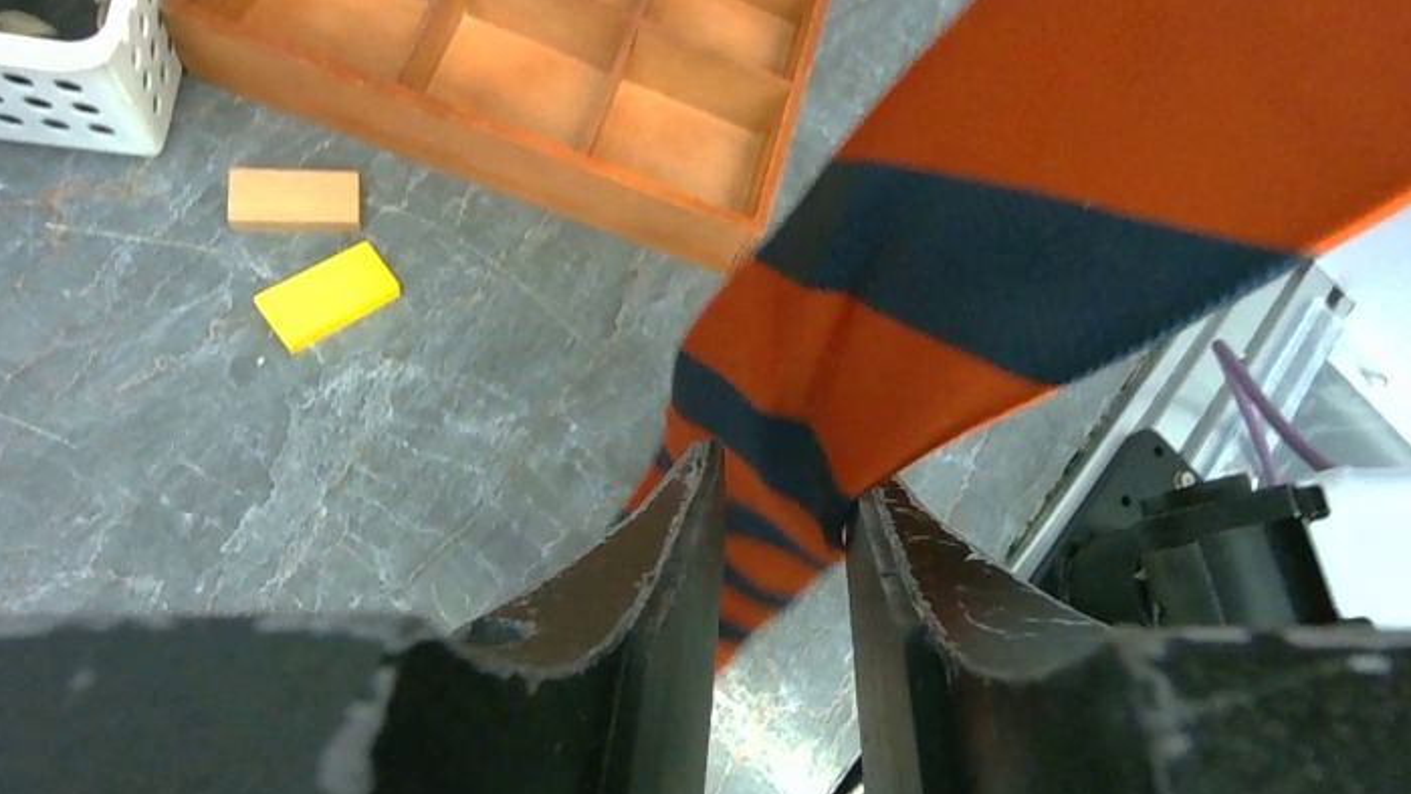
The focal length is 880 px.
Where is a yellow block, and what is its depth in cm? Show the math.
Location: (321, 300)
Opposite edges: (314, 267), (343, 325)
Size in the image = sqrt((343 - 314)**2 + (325 - 267)**2) = 65 px
Actual size ~ 2.8 cm
Distance from the camera = focal length * actual size / size in the image = 880 * 2.8 / 65 = 37.9 cm
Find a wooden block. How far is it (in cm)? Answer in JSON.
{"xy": [281, 199], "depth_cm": 36.7}
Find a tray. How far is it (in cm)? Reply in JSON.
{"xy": [541, 23], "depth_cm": 43.0}
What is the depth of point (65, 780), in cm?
3.1
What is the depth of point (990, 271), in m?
0.11
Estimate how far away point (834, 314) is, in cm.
12.9
